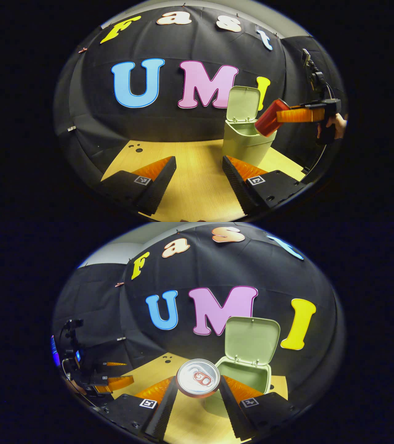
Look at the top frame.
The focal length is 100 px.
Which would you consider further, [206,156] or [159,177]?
[206,156]

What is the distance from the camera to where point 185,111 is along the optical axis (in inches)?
22.54

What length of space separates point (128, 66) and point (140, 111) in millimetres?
298

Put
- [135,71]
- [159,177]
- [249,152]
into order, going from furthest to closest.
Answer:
[135,71], [249,152], [159,177]

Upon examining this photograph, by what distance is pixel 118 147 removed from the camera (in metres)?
0.552

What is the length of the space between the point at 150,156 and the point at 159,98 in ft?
1.340

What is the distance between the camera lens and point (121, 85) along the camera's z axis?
39.7 centimetres

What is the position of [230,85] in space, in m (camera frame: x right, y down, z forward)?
(0.206, -0.192, 0.556)

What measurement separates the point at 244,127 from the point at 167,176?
1.653 feet

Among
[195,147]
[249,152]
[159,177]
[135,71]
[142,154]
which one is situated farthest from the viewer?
[195,147]

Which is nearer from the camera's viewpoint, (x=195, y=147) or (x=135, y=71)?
(x=135, y=71)

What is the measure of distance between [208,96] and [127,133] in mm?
619

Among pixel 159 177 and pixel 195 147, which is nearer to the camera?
pixel 159 177

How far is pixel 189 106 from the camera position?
0.556 metres

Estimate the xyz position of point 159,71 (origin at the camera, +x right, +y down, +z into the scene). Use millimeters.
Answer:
(-194, -243, 437)

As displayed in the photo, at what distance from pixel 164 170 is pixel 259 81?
2.577 ft

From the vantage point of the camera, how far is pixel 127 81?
402 mm

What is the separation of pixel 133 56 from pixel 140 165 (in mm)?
685

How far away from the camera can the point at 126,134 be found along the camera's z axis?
0.562m

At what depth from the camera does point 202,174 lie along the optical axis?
0.406 metres

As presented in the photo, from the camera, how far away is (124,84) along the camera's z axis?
15.82 inches

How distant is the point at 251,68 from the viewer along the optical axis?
542 mm

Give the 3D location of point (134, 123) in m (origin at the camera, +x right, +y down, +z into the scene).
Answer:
(-0.399, 0.074, 0.534)
